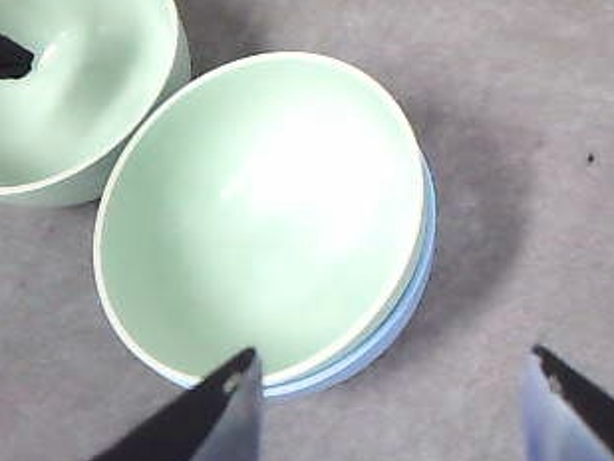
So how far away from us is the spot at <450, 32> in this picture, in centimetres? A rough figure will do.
Roughly 43 centimetres from the viewpoint.
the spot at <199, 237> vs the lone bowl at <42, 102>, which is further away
The lone bowl at <42, 102> is further away.
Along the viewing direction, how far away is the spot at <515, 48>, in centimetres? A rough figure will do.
Around 41 centimetres.
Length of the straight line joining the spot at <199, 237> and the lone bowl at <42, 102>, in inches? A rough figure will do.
The distance is about 5 inches.
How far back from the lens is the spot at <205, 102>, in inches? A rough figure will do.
Looks like 15 inches.
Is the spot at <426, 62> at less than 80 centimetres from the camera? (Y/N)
Y
